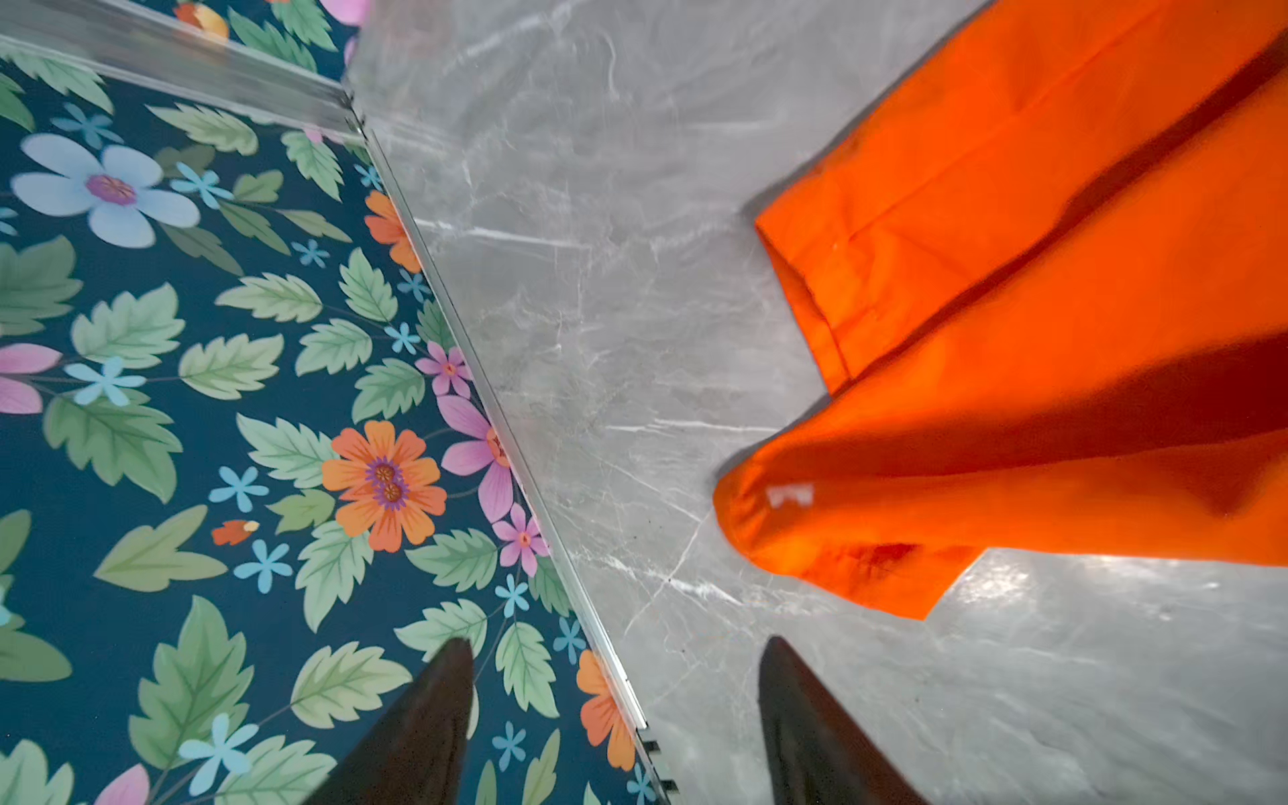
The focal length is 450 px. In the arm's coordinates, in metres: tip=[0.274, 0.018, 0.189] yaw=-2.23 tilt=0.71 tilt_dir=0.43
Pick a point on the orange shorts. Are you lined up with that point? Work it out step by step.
Orange shorts: pixel (1045, 349)
Where the gripper would land, going straight down: (817, 468)
Offset right in the picture ≈ 0.080 m
Offset up in the picture ≈ 0.058 m
Picture right, in the arm's axes = (cos(yaw), sin(yaw)) = (cos(-2.23), sin(-2.23)) = (-0.612, -0.790)
Picture up, in the arm's axes = (-sin(yaw), cos(yaw)) = (0.790, -0.612)
Move = offset right × picture right + offset up × picture up = 0.080 × (-0.612, -0.790) + 0.058 × (0.790, -0.612) = (-0.003, -0.099) m
Goal = tip + move = (0.274, 0.018) + (-0.003, -0.099) = (0.271, -0.081) m
Distance to move = √((-0.003)² + (-0.099)²) = 0.099 m
Lined up (within 0.02 m)? 0.099 ≥ 0.02, so no
